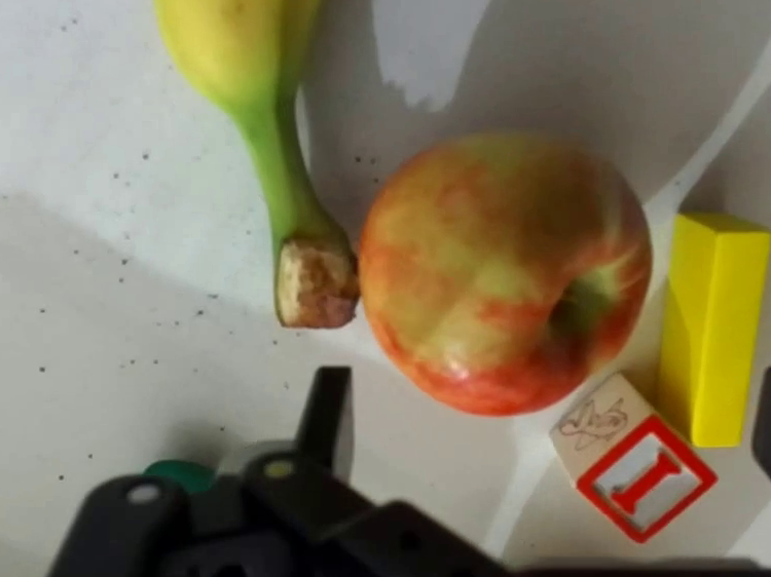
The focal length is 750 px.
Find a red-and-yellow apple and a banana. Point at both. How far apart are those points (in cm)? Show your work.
Red-and-yellow apple: at (503, 273), depth ≈ 15.2 cm
Banana: at (230, 30), depth ≈ 16.6 cm
Gap in the image plane ≈ 8.0 cm
Depth gap = 16.6 − 15.2 = 1.4 cm
Total distance = √(gap in the image plane² + depth gap²) = √(8.0² + 1.4²) = 8.1 cm
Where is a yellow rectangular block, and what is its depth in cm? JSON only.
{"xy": [712, 329], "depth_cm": 19.9}
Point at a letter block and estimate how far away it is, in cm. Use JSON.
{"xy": [643, 467], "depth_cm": 20.9}
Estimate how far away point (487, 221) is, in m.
0.152
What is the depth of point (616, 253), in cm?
16.5
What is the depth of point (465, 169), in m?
0.156
